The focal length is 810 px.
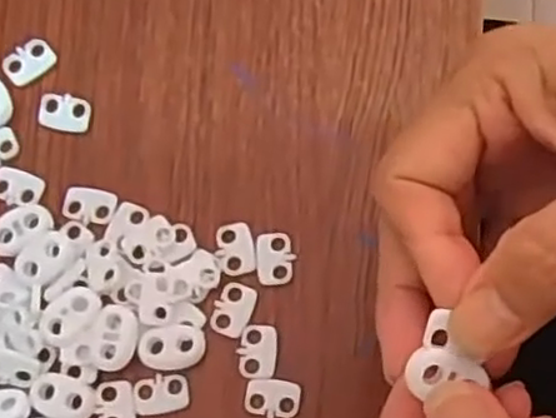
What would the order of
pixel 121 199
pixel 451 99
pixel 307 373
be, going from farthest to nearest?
pixel 121 199 > pixel 307 373 > pixel 451 99

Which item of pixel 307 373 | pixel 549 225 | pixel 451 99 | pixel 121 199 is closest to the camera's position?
pixel 549 225

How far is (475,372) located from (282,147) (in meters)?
0.132

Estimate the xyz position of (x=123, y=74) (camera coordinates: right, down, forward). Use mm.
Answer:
(-57, -50, 325)

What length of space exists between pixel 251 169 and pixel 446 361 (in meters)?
0.127

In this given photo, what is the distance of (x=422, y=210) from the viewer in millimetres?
211

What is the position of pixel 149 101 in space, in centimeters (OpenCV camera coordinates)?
(-4.7, -3.9, 31.9)

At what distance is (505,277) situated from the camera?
7.47 inches

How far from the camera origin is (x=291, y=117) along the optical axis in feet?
1.013

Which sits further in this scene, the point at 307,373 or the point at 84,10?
the point at 84,10

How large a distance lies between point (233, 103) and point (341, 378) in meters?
0.111

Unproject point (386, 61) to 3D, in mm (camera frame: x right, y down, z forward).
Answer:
(41, -55, 311)

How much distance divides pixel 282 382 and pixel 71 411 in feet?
0.237

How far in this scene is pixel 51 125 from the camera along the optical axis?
0.319m

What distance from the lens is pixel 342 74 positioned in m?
0.312

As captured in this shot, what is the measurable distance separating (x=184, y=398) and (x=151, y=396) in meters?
0.011

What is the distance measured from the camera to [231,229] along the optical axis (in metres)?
0.298

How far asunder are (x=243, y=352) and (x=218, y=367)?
1.0 centimetres

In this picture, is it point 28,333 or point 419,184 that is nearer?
point 419,184

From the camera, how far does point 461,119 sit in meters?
0.209

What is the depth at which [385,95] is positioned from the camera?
1.007 feet

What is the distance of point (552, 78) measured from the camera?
201mm

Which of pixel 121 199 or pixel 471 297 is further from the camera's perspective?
pixel 121 199
